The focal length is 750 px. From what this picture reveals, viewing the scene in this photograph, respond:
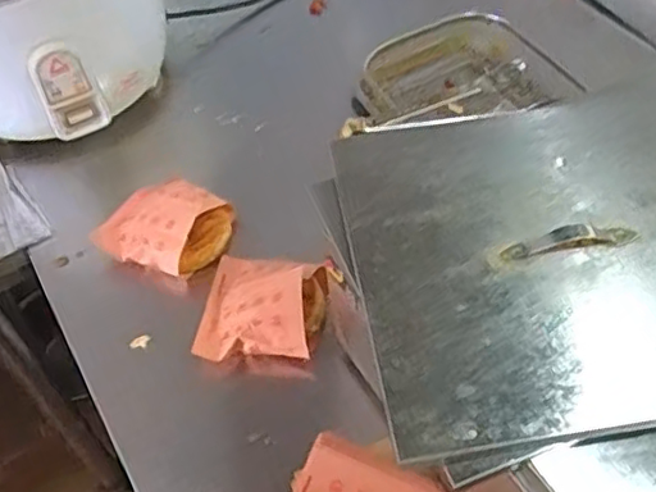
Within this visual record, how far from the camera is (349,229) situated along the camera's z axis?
0.533m

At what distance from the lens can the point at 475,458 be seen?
44.1 centimetres

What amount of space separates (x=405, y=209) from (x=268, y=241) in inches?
12.57

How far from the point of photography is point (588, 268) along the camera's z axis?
495 millimetres

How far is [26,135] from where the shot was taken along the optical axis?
2.869ft

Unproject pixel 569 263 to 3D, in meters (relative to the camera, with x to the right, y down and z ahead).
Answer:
(0.159, 0.011, 0.497)

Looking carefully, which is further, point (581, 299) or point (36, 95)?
point (36, 95)

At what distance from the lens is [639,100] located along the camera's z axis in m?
0.582

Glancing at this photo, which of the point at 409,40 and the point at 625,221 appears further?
the point at 409,40

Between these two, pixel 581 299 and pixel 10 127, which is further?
pixel 10 127

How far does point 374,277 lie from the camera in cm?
50.6

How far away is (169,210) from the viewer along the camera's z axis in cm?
76.8

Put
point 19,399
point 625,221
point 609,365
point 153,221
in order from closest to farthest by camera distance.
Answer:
point 609,365, point 625,221, point 153,221, point 19,399

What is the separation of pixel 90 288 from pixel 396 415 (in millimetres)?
447

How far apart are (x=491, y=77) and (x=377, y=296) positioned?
0.451 metres

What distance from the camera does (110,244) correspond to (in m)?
0.795

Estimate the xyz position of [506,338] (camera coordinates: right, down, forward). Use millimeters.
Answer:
(112, 58, 474)

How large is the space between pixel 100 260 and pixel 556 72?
1.813 ft

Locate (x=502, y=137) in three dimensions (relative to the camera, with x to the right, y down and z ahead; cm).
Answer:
(13.0, -8.0, 56.0)

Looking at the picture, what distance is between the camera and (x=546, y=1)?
1009mm

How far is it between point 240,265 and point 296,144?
189 millimetres

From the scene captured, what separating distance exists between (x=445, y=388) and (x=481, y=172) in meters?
0.169

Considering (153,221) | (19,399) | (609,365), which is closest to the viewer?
(609,365)
